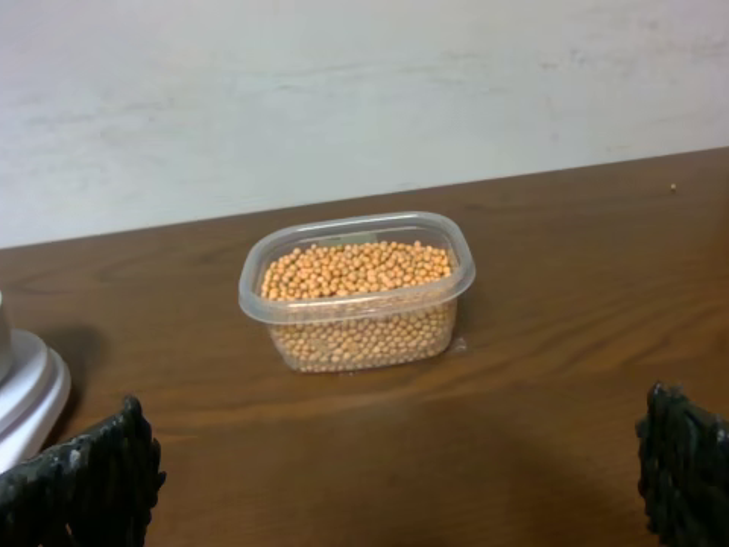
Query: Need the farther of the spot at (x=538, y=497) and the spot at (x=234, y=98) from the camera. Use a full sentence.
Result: Comparing the spot at (x=234, y=98) and the spot at (x=538, y=497), the more distant object is the spot at (x=234, y=98).
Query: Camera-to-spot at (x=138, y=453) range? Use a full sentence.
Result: The distance between the lens and the spot at (x=138, y=453) is 89 mm.
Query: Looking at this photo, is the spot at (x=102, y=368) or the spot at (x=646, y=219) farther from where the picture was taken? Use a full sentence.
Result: Between the spot at (x=102, y=368) and the spot at (x=646, y=219), the greater distance from the camera belongs to the spot at (x=646, y=219).
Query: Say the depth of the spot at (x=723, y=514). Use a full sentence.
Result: Measured from the camera, the spot at (x=723, y=514) is 75 mm away.
